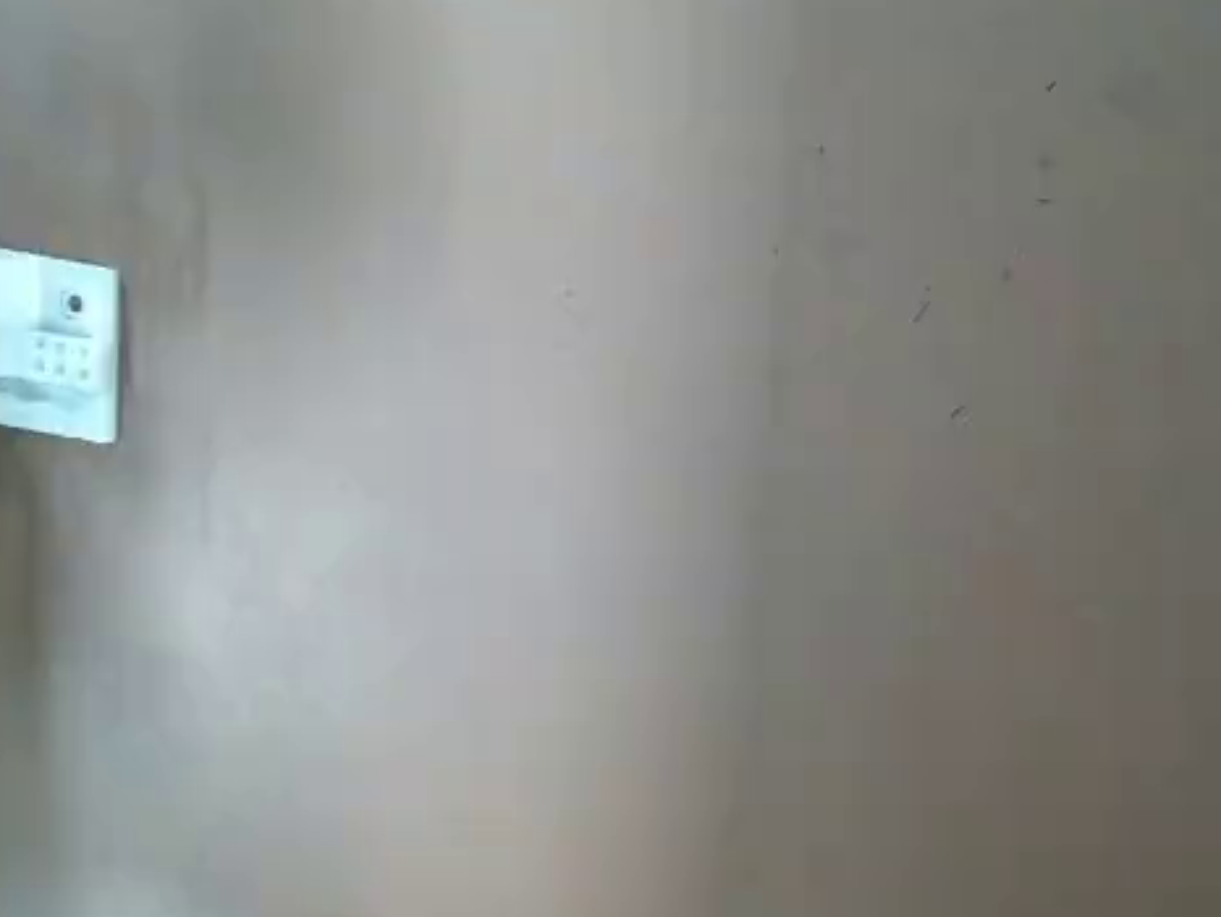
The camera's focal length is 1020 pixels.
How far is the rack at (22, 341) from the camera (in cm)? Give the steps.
Actual span ≈ 10.1 cm
Edges: (6, 426), (35, 253)
Span in pixels = √((35 - 6)² + (426 - 253)²) = 175 px
Depth = focal length · actual span / span in pixels = 1020 · 10.1 / 175 = 58.9 cm
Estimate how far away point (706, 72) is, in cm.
52.5
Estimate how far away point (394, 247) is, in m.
0.554
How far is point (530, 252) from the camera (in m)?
0.551
